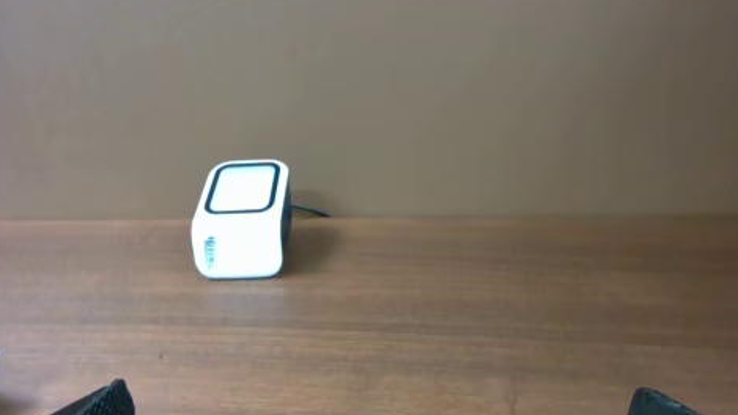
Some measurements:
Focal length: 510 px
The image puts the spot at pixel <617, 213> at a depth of 617 mm.
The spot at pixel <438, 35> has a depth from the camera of 557 mm.
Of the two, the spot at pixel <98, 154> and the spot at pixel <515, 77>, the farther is the spot at pixel <98, 154>.
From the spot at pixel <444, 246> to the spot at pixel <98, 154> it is 450 mm.
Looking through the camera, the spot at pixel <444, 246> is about 568 mm away.
